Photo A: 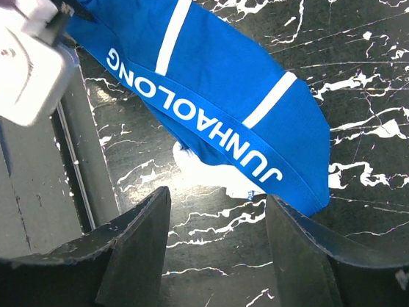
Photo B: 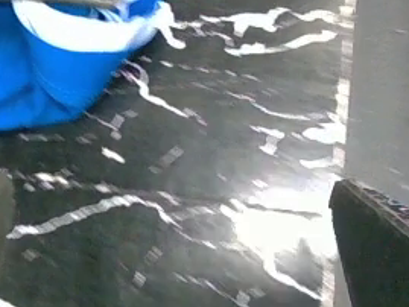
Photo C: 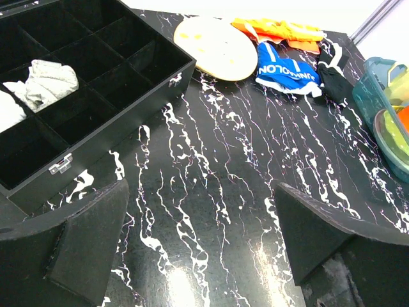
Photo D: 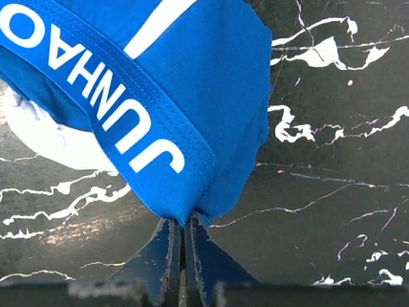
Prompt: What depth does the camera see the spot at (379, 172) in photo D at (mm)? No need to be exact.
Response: 225 mm

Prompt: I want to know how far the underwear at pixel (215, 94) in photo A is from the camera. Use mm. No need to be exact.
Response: 244 mm

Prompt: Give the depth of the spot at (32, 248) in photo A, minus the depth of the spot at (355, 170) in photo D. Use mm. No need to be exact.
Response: 74 mm

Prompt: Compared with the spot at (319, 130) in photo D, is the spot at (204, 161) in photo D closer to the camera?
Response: yes

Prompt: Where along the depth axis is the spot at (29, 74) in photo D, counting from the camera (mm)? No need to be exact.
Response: 175 mm

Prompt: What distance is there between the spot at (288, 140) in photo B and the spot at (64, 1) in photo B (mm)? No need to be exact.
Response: 101 mm

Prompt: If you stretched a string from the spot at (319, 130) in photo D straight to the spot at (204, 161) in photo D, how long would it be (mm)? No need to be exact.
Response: 92 mm

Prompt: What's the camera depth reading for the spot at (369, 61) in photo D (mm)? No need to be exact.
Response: 206 mm

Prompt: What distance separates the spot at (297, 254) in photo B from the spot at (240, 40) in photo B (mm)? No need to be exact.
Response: 90 mm

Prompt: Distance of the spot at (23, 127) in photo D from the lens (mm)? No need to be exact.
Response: 186 mm

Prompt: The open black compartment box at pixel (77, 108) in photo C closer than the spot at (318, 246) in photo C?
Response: no

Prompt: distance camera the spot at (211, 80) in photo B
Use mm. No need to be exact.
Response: 246 mm

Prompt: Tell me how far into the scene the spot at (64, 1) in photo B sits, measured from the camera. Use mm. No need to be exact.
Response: 208 mm

